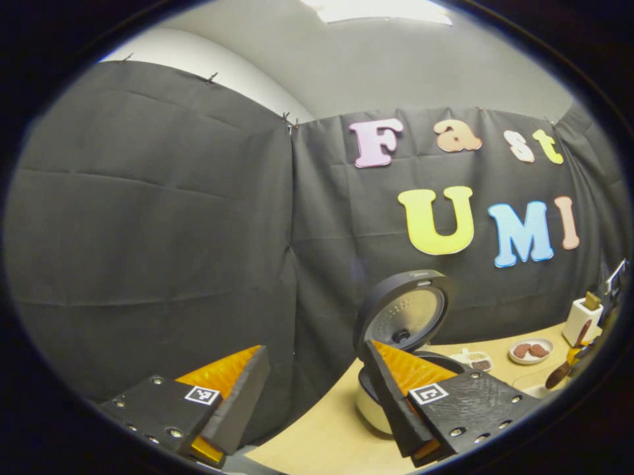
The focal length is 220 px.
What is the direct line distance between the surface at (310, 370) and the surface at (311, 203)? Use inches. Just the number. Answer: 40
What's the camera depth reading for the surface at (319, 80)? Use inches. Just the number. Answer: 82
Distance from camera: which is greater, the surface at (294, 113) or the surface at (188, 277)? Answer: surface at (294, 113)
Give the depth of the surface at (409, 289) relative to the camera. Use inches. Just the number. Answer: 14
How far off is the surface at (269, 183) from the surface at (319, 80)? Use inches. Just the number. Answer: 93
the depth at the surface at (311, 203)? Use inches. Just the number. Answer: 42
